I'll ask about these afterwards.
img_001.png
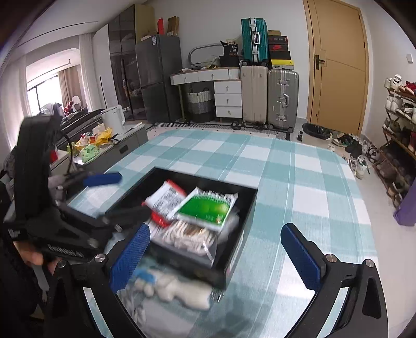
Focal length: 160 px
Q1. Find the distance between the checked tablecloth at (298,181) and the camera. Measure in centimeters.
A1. 31.3 centimeters

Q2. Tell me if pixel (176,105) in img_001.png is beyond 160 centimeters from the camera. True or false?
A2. true

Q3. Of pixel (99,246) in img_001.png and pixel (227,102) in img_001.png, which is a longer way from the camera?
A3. pixel (227,102) in img_001.png

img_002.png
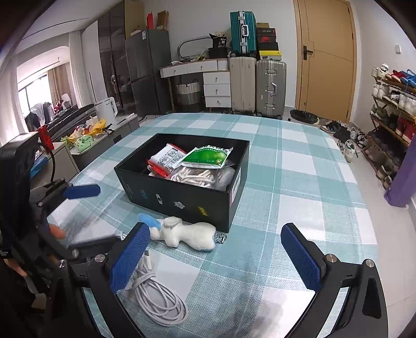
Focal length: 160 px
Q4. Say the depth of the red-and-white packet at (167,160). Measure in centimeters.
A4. 23.9 centimeters

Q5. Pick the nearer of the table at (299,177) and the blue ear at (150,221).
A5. the blue ear

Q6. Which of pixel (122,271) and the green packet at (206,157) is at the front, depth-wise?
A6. pixel (122,271)

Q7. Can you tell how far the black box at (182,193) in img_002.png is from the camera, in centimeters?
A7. 17.5 centimeters

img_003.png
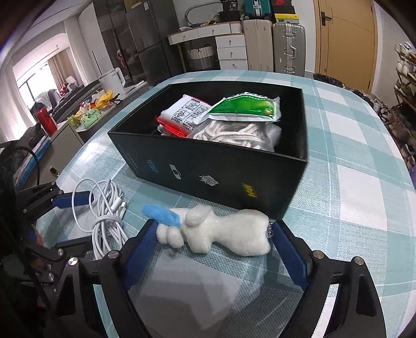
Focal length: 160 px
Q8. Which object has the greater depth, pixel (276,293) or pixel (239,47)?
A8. pixel (239,47)

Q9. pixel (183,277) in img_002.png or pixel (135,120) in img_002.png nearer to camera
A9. pixel (183,277) in img_002.png

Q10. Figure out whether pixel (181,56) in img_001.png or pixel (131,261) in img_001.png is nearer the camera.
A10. pixel (131,261) in img_001.png

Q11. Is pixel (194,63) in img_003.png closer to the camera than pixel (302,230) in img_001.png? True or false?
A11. false

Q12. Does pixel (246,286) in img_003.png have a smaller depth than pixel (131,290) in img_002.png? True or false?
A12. true

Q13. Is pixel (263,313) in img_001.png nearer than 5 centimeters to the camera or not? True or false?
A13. false

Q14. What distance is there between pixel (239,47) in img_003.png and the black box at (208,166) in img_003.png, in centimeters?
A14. 187.9 centimeters

